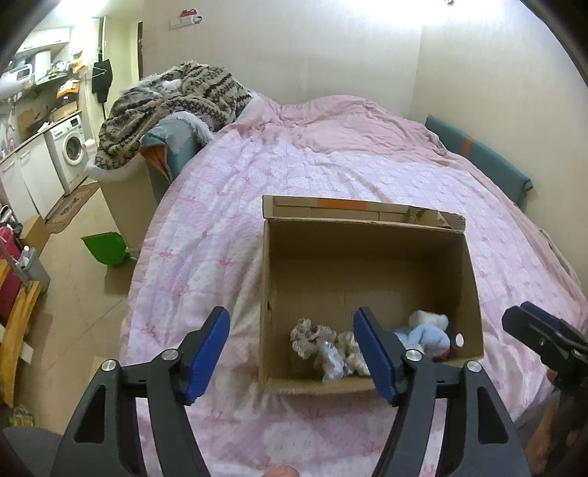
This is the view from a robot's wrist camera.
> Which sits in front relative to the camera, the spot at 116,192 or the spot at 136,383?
spot at 136,383
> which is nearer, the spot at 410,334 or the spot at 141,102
spot at 410,334
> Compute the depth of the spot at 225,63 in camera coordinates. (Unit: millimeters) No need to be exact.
1121
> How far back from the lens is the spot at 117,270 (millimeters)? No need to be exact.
908
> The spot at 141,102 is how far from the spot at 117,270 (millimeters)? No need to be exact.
812
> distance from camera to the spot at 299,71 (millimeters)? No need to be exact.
1246
